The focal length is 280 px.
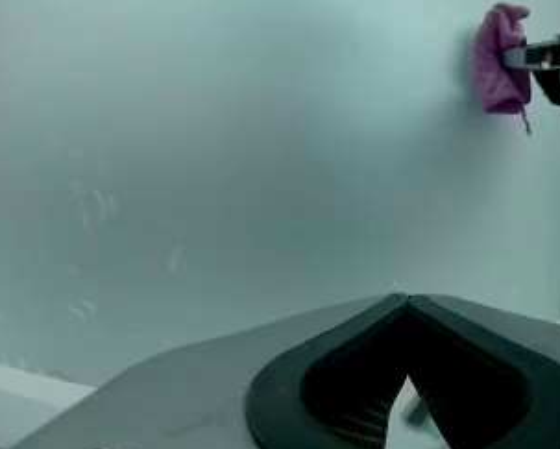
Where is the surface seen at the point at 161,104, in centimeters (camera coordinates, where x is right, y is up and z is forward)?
(-11.8, 10.6, 26.2)

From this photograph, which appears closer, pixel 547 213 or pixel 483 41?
pixel 483 41

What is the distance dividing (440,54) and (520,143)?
0.605 feet

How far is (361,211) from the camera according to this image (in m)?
0.295

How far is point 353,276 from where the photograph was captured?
31.3 cm

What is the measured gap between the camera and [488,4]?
22.7cm

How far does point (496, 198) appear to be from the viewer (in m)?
0.301

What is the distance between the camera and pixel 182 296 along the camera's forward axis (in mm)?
309

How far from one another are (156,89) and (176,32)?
0.058 meters

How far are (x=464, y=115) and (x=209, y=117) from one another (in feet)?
0.957

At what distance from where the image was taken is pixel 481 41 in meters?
0.228

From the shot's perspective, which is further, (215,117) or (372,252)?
(372,252)

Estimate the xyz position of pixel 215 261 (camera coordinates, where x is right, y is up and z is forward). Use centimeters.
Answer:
(-6.5, -3.7, 30.1)

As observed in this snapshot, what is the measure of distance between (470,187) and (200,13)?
36.8 centimetres

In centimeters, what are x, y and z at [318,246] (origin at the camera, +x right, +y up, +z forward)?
(3.9, -2.4, 30.2)

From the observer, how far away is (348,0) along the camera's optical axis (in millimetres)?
235

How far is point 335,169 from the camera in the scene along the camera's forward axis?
28.2cm

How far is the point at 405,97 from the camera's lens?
0.865ft

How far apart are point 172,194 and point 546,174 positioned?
50.8 centimetres

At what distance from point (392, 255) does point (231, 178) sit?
7.64 inches
